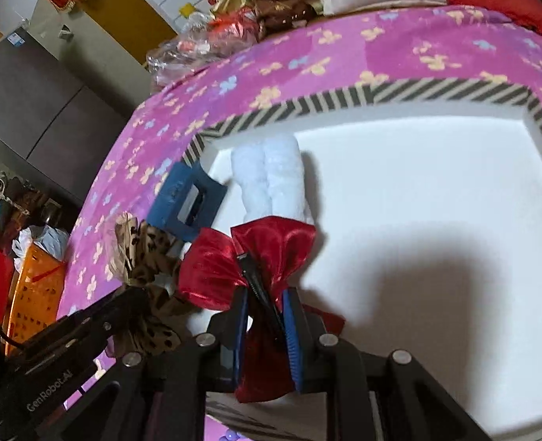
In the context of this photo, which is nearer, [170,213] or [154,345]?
[154,345]

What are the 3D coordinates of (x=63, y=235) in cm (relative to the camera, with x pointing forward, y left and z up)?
(86.0, 102.5, -5.9)

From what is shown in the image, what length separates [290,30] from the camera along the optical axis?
564 mm

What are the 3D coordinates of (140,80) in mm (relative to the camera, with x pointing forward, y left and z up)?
(1169, 810, 897)

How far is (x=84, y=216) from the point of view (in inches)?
19.98

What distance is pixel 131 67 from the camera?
1066mm

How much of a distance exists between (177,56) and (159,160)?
0.570 m

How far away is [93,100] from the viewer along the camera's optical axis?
0.944 metres

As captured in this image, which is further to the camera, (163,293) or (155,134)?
(155,134)

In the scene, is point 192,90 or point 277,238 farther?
point 192,90

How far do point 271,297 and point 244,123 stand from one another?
0.562 feet

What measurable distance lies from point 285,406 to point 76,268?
19.56 inches

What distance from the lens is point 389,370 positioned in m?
0.060

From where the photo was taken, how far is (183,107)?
465mm

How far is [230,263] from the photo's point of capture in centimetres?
12.9

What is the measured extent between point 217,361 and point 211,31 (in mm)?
906

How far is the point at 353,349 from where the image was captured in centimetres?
7.0

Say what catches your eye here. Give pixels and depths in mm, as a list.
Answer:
- white tray (411, 214): 129 mm
